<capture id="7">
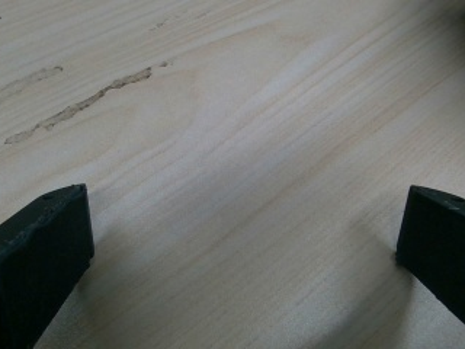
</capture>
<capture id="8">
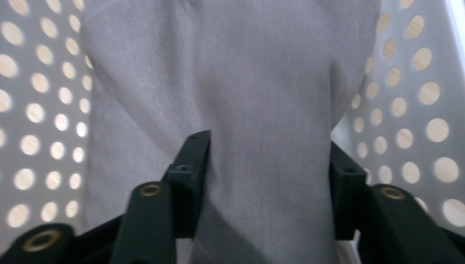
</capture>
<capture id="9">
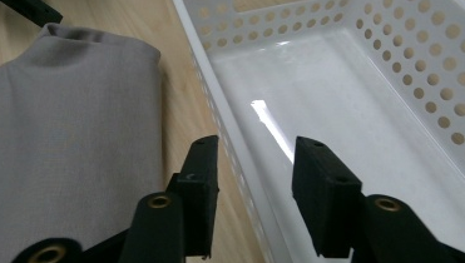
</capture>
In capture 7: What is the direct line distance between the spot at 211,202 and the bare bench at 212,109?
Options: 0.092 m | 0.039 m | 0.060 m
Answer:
0.039 m
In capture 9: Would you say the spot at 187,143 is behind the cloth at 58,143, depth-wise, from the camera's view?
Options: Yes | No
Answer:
Yes
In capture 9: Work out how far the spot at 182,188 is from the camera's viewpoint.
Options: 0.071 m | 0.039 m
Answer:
0.071 m
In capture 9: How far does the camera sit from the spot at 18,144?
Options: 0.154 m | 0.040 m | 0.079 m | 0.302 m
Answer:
0.154 m
